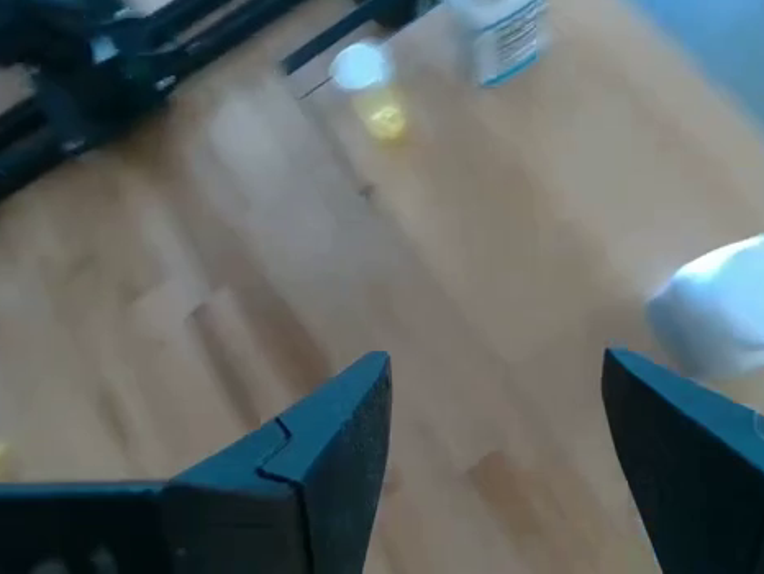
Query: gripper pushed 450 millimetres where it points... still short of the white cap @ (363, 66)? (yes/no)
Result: no
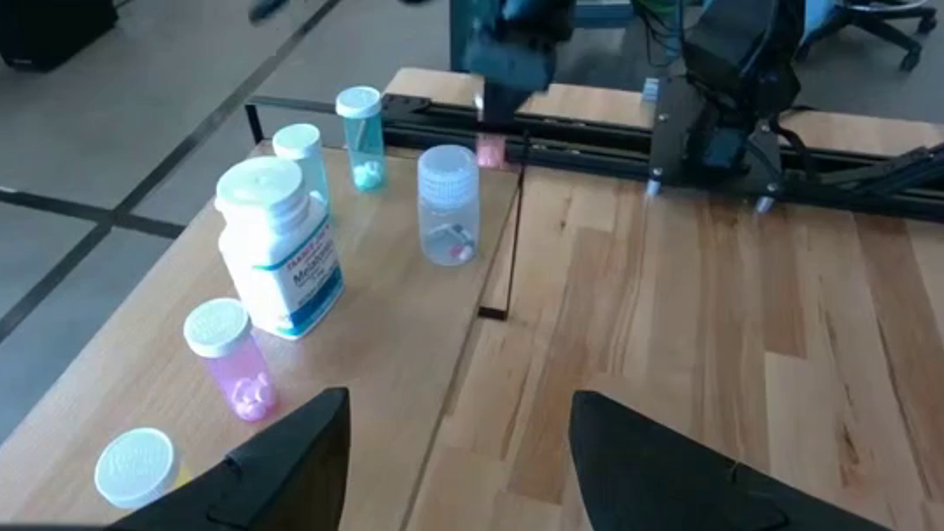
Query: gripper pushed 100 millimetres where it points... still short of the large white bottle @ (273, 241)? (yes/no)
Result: yes
